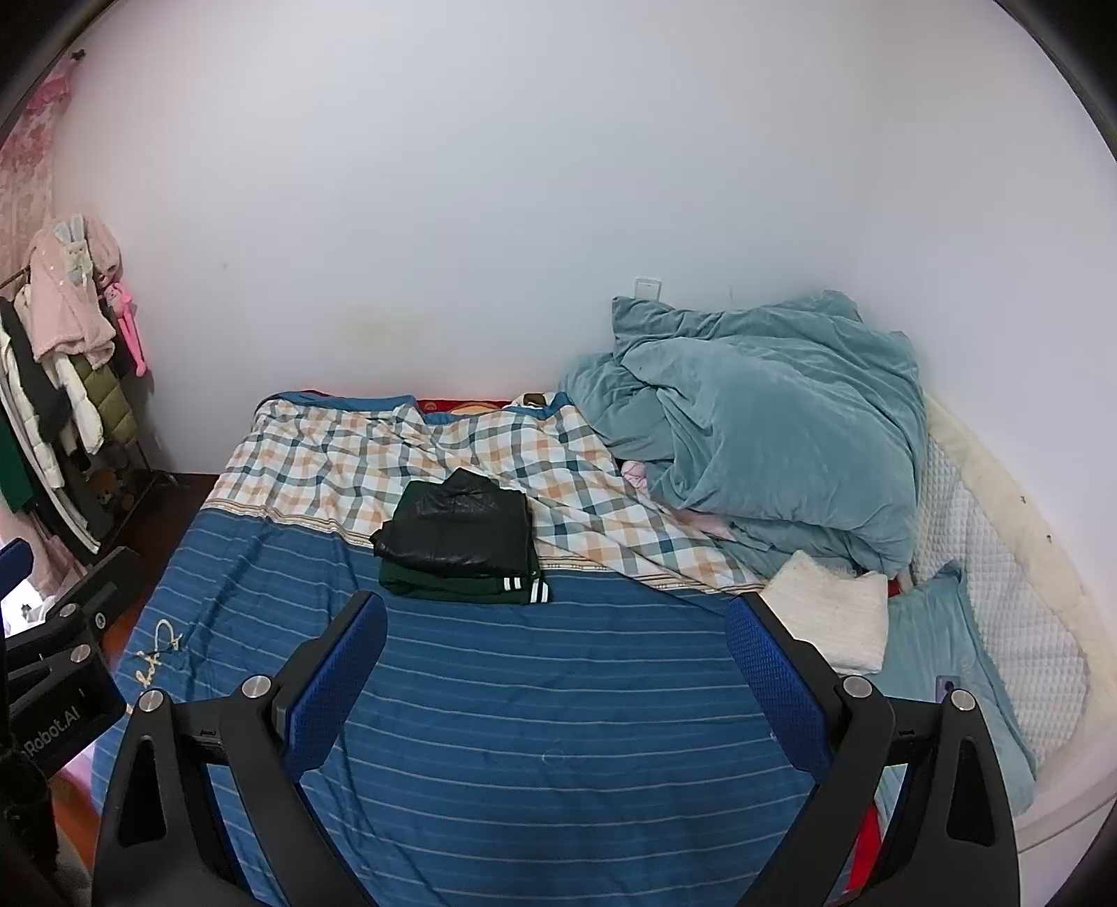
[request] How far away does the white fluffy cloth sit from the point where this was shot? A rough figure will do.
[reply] 27 inches
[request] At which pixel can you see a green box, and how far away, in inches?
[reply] not in frame
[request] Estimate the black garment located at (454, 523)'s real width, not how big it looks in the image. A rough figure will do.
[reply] 12 inches
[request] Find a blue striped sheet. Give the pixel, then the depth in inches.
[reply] (559, 705), 25 inches
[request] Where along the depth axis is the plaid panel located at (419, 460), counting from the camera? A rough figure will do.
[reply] 42 inches
